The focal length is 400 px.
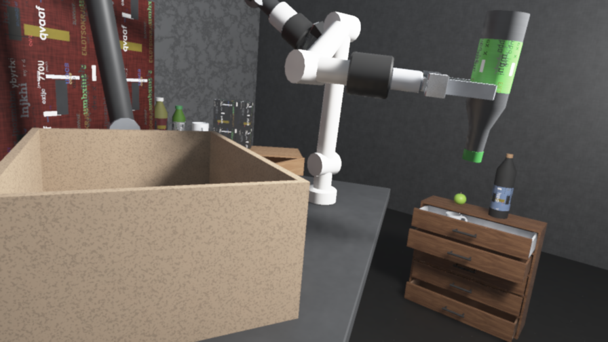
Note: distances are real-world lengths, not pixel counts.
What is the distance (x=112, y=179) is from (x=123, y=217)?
39.5 cm

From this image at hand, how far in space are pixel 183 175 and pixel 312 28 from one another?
48.5 cm

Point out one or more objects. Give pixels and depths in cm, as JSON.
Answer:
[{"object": "bottle", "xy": [493, 72], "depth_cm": 59.7}]

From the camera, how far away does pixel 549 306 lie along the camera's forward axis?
2.239m

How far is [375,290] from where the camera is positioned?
2260 mm

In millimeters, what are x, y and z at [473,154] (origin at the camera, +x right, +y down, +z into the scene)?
(278, -27, 650)

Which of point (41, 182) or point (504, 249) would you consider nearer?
point (41, 182)

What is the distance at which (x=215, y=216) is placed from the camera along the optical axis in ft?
1.314

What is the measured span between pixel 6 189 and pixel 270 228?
265mm

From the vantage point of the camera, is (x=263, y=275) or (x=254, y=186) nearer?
(x=254, y=186)

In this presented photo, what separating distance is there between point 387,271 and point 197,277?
225.0cm

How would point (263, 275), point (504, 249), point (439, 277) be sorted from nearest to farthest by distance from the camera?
1. point (263, 275)
2. point (504, 249)
3. point (439, 277)

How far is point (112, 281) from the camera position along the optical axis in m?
0.369

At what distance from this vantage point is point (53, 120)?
37.88 inches

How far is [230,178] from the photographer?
67.0 centimetres

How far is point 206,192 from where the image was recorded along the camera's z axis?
39.0 centimetres

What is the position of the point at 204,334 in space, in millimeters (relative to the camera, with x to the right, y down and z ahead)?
(-107, 176, 426)

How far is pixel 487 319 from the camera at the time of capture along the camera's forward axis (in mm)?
1910
